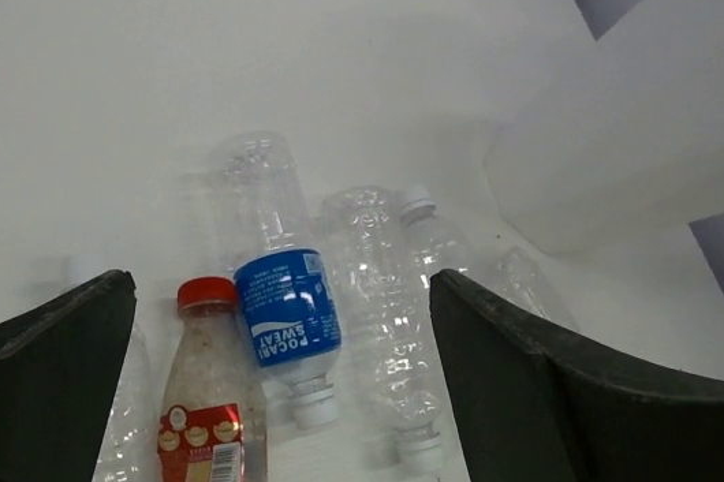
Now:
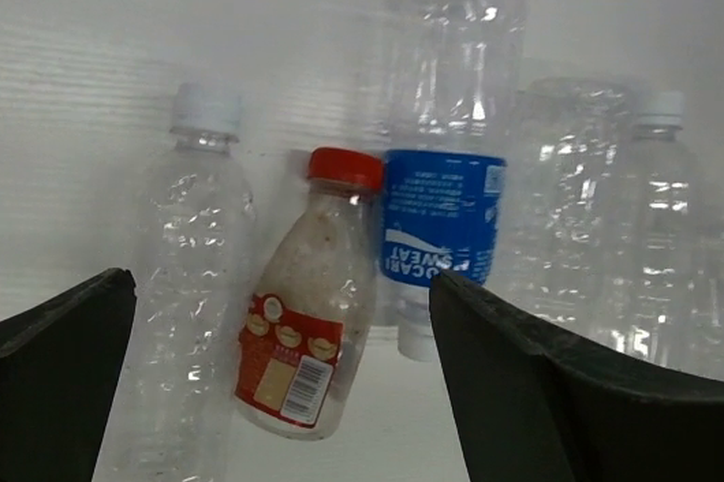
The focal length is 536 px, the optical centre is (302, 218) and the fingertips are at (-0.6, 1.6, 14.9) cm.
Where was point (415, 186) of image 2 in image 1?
[258, 285]
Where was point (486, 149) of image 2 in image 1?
[299, 246]
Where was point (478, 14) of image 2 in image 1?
[262, 167]
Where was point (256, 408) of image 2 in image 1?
out of view
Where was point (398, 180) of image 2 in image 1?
[245, 288]
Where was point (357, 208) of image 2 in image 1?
[222, 316]
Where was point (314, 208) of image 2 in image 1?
[189, 327]
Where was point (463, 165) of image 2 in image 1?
[285, 258]
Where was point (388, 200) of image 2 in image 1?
[244, 306]
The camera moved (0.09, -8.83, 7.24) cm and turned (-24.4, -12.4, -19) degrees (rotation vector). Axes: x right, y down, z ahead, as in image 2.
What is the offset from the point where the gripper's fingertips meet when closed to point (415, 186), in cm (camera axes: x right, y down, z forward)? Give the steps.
Match in image 1: (258, 285)
Lens distortion: small
Corrected for the turn = (258, 285) rotated by (24.4, 12.4, 19) degrees = (394, 56)
Shift in y = 56 - 186 = -130 px
Pixels from centre = 56 - 218 = -162 px
Depth = (focal length * move down - pixels from centre * move ahead) / shift = (536 * (-8.83) - (-162) * 7.24) / (-130) = (-4732.88 - (-1172.88)) / (-130) = -3560 / (-130) = 27.4 cm
Right of the camera = (x - centre x) * depth / focal length = (415 - 302) * 27.4 / 536 = 5.8 cm
Down from the camera = (y - centre y) * depth / focal length = (186 - 218) * 27.4 / 536 = -1.6 cm
From the fingertips = (right, down, depth) - fingertips = (5.8, -1.6, 27.4) - (-0.6, 1.6, 14.9) = (6.4, -3.2, 12.5) cm
If I closed now, would that point be between the fingertips? no
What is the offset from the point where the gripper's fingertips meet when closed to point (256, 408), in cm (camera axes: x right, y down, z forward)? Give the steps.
Match in image 1: out of view, so can't triangulate
Depth ~ 27.1 cm
Right of the camera = (x - centre x) * depth / focal length = (256 - 302) * 27.1 / 536 = -2.3 cm
Down from the camera = (y - centre y) * depth / focal length = (408 - 218) * 27.1 / 536 = 9.6 cm
From the fingertips = (right, down, depth) - fingertips = (-2.3, 9.6, 27.1) - (-0.6, 1.6, 14.9) = (-1.7, 8.0, 12.2) cm
If I closed now, would that point be between the fingertips? no
